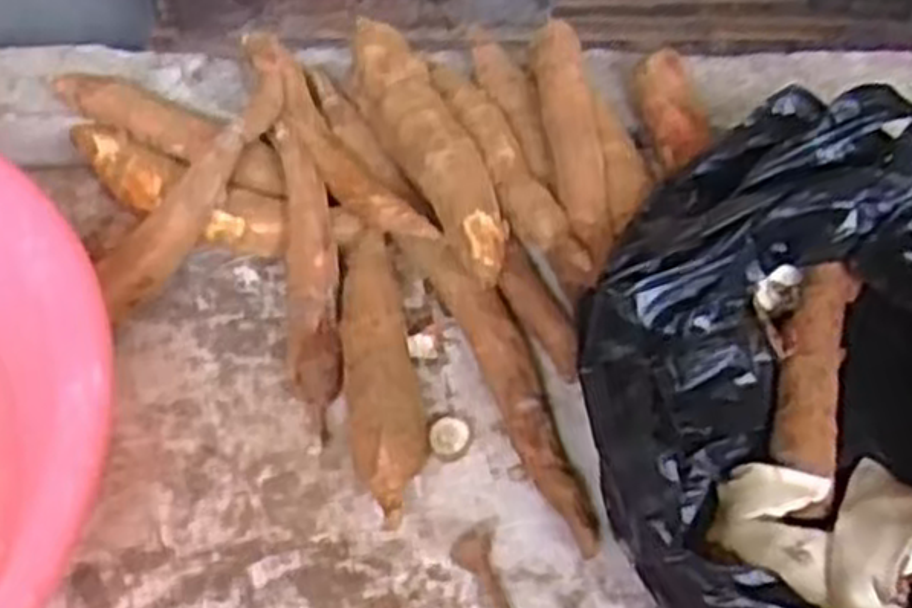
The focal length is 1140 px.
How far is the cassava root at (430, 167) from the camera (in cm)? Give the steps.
Edge pixels: (355, 23), (503, 266)
Actual span ≈ 16.2 cm
Span in the image = √((503 - 355)² + (266 - 23)²) = 285 px
Distance from the camera = focal length × actual span / span in the image = 1140 × 16.2 / 285 = 64.8 cm
